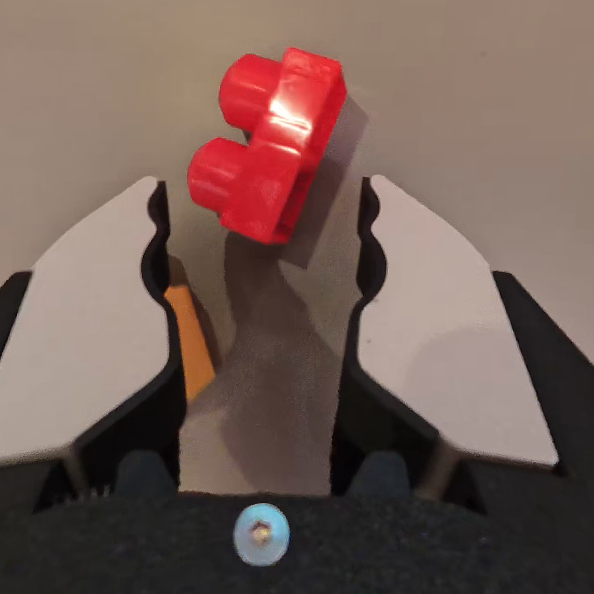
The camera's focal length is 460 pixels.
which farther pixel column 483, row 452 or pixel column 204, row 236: Pixel column 204, row 236
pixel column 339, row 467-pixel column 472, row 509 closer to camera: Pixel column 472, row 509
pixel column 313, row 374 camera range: 18.5 centimetres
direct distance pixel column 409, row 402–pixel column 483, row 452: 1.1 centimetres
